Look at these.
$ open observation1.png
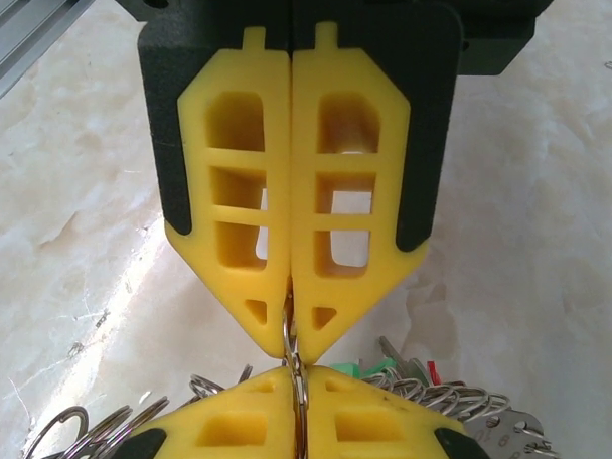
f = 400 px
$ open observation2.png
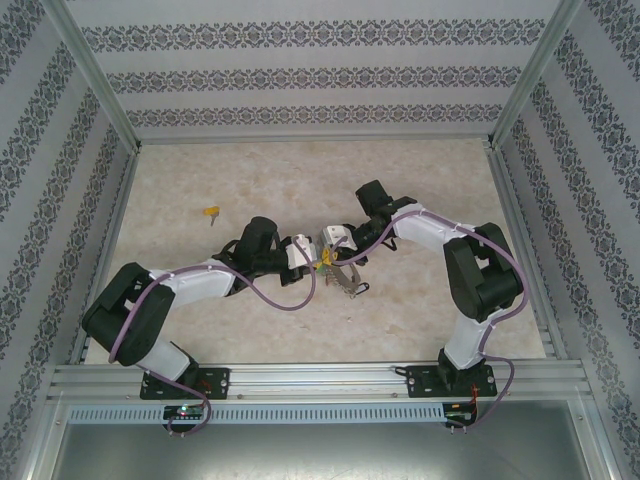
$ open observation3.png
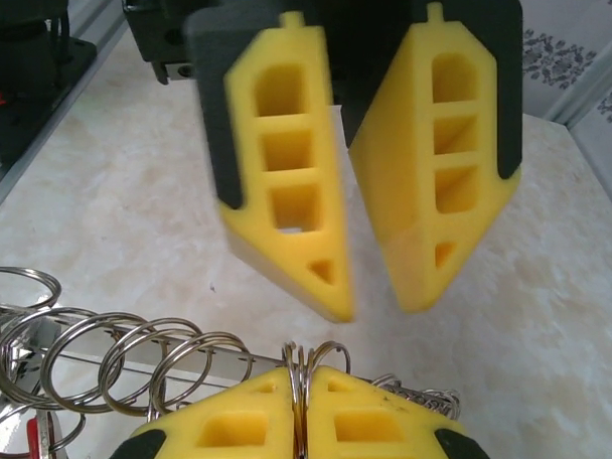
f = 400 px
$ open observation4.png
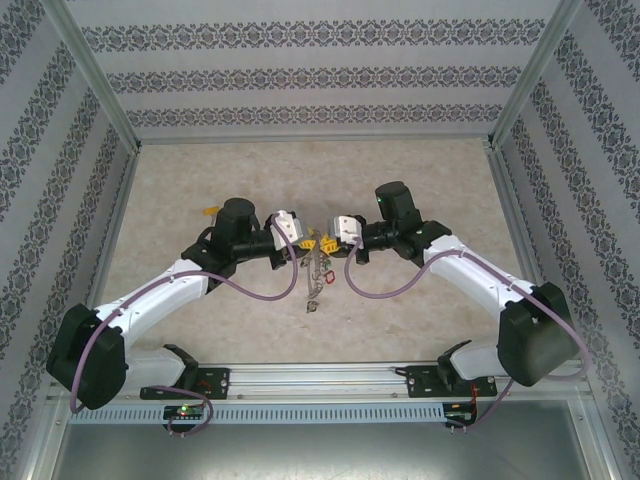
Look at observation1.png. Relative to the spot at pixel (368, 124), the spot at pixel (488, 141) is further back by 19 centimeters.
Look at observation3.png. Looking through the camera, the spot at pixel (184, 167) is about 39 centimeters away.
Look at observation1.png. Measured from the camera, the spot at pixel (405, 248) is 7 centimeters away.
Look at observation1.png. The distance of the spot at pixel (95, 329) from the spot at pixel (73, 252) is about 4 centimeters.
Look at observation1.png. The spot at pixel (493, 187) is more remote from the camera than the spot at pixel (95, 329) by 6 centimeters.
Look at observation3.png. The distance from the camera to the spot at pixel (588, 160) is 67 centimeters.
